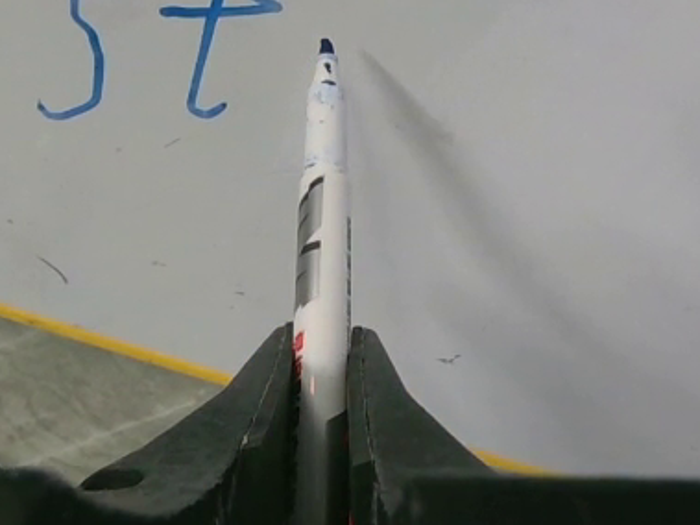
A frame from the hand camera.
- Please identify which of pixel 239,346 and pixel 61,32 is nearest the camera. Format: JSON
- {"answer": "pixel 61,32"}
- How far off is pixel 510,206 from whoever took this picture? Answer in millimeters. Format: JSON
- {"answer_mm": 182}
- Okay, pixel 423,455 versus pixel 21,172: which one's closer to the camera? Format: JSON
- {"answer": "pixel 423,455"}
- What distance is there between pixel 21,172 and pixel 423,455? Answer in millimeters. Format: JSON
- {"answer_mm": 160}
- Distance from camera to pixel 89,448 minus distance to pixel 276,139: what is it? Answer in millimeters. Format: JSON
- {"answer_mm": 127}
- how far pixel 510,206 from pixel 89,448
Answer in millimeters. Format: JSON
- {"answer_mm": 217}
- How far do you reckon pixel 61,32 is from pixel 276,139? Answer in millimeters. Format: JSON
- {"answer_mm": 56}
